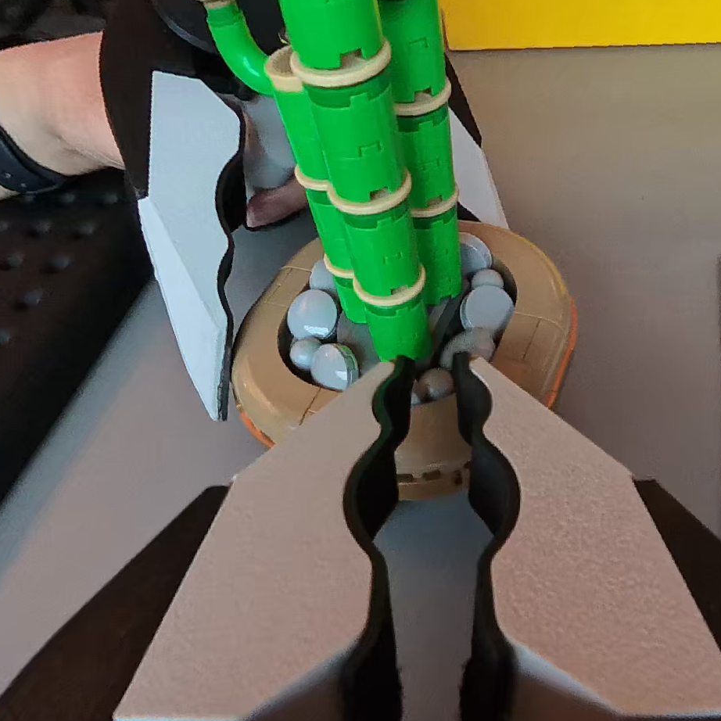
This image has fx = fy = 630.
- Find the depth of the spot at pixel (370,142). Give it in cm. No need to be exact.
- Maybe 12 centimetres.
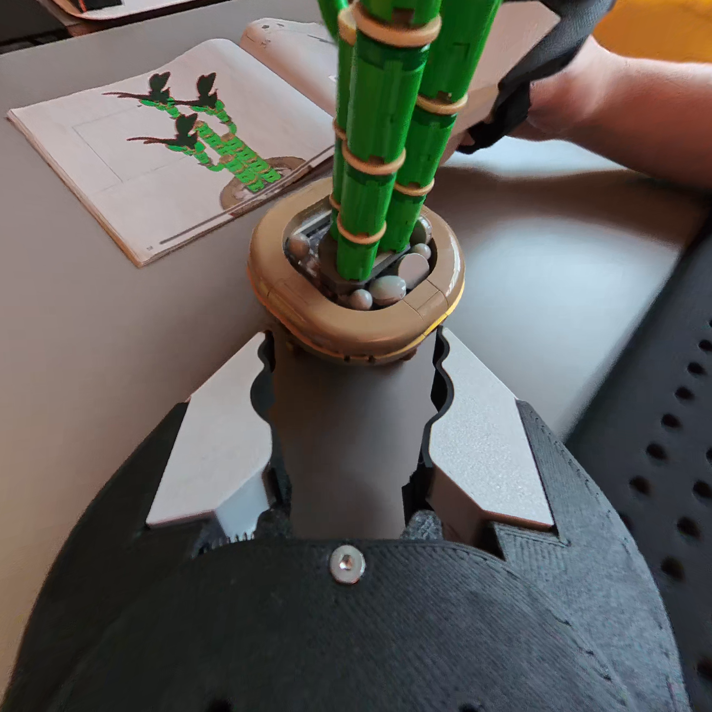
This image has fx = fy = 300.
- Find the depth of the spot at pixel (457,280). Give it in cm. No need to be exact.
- Maybe 14 centimetres.
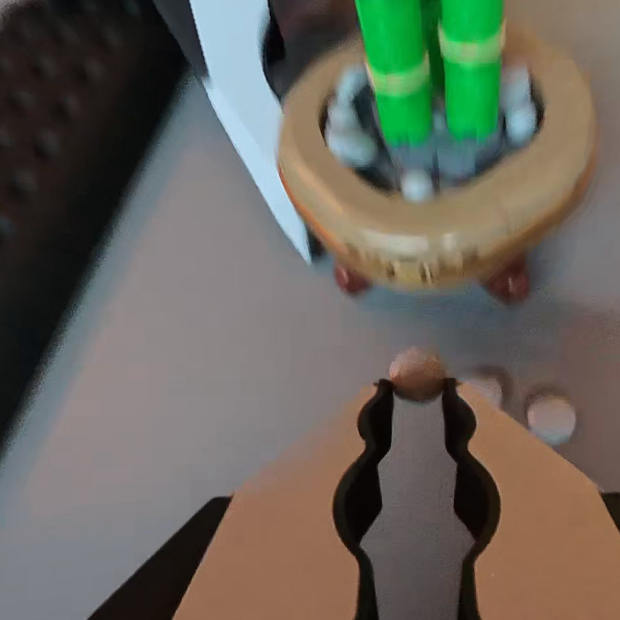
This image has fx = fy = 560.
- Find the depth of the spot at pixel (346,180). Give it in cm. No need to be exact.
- Maybe 18 centimetres.
